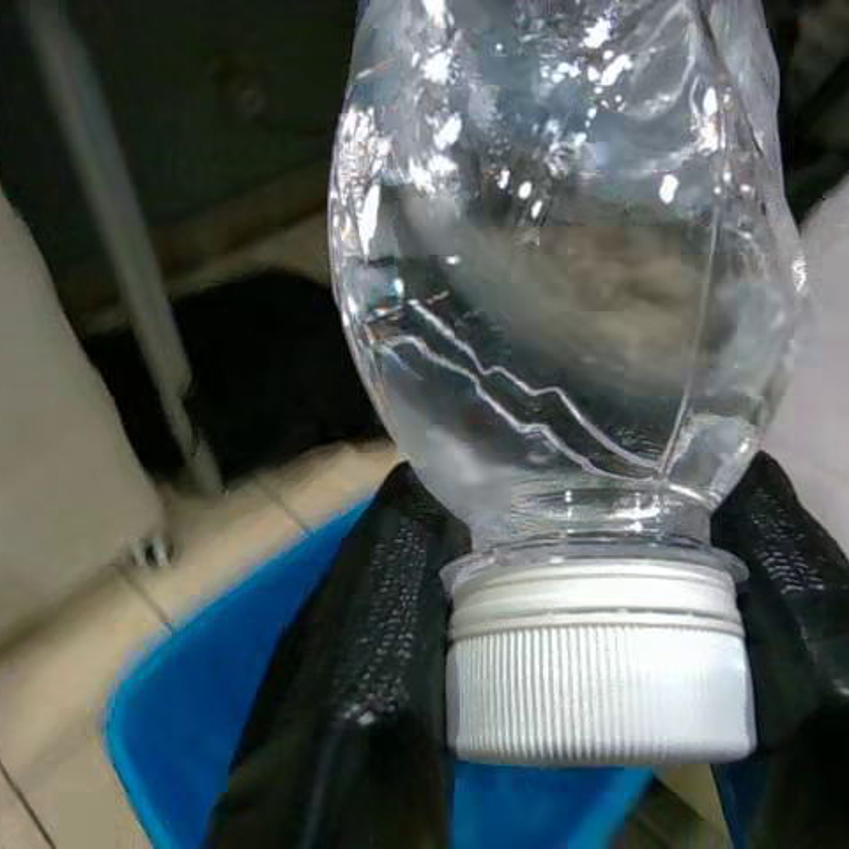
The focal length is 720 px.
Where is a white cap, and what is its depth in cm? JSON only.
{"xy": [598, 662], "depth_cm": 6.0}
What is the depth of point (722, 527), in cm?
7.1
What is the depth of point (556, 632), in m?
0.06
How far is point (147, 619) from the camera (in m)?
0.86
